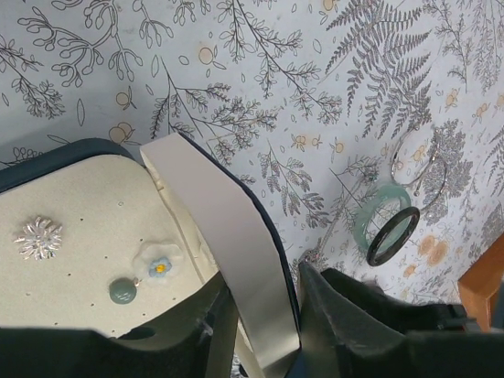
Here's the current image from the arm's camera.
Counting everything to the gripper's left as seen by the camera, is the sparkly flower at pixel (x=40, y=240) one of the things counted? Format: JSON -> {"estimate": "yes"}
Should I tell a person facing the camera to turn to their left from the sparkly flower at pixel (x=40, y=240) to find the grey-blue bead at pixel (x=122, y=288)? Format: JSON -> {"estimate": "yes"}
